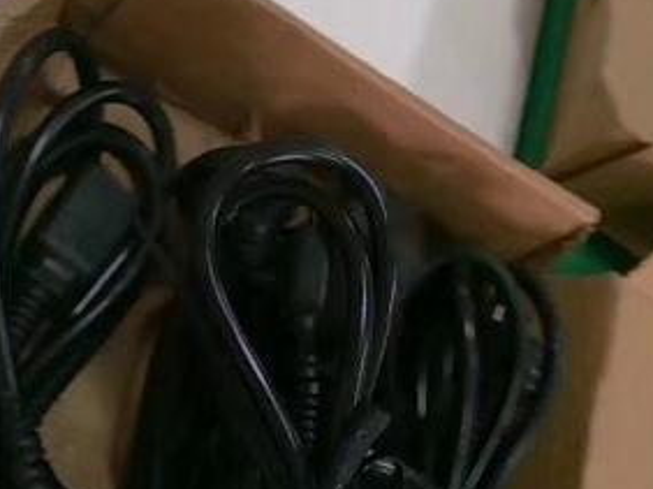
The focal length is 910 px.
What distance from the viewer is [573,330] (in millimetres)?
322

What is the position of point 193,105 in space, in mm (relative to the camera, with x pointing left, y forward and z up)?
(43, 290, 45)

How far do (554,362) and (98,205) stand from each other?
147 millimetres

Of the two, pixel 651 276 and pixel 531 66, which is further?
pixel 531 66

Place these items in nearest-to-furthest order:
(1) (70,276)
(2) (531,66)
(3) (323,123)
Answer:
(1) (70,276)
(3) (323,123)
(2) (531,66)

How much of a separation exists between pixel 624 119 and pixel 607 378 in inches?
3.68

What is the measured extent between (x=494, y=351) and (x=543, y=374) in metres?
0.017

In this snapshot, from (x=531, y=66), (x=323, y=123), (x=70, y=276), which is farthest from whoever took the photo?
(x=531, y=66)

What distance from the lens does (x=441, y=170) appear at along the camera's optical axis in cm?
30.1

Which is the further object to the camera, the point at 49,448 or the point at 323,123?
the point at 323,123

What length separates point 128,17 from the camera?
0.848ft

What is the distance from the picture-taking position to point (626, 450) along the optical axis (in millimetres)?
305

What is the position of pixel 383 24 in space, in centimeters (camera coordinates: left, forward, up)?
(-2.2, 35.8, 8.7)

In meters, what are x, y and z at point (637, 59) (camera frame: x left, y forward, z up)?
(-0.146, 0.436, 0.088)

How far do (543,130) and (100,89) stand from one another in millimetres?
200

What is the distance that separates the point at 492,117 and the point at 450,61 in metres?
0.029

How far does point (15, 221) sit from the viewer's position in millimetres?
237

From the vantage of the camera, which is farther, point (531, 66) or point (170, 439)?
point (531, 66)

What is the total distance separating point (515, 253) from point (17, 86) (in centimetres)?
18.6

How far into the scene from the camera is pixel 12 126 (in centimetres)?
23.5

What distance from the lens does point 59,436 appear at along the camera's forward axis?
9.82 inches

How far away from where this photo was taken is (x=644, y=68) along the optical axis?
437 millimetres

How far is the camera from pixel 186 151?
29.0cm
